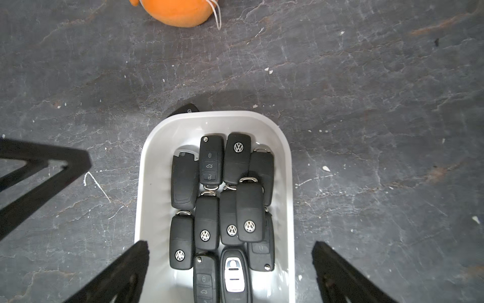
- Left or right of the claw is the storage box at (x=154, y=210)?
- left
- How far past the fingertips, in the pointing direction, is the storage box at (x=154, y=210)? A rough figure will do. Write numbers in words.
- nine centimetres
